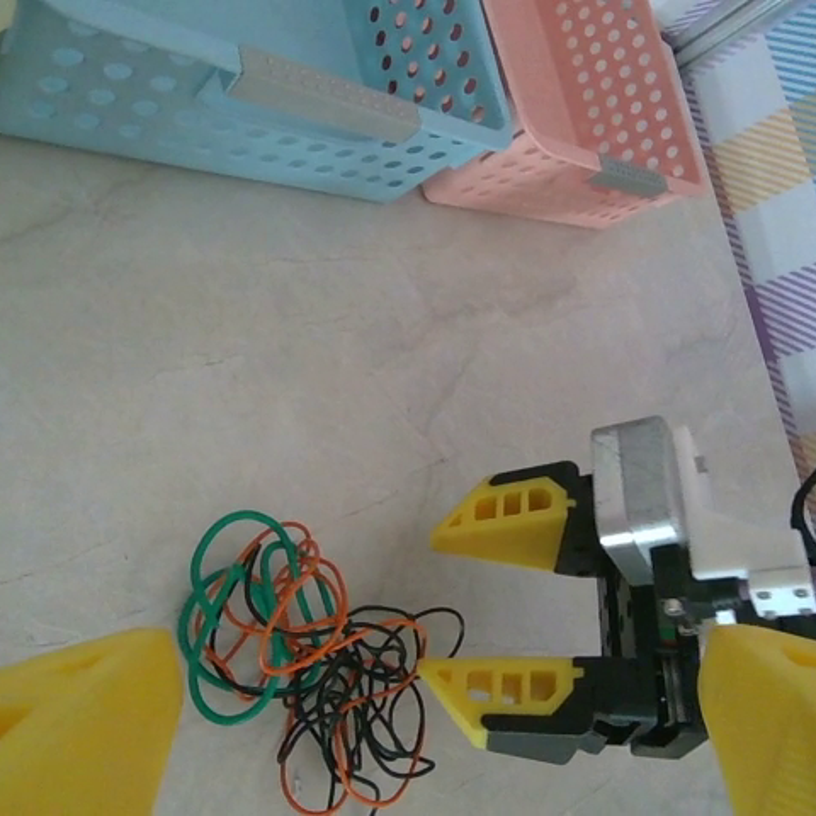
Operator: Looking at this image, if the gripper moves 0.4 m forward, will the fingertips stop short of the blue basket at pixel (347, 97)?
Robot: no
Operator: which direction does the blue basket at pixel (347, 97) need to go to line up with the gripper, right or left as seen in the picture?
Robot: right
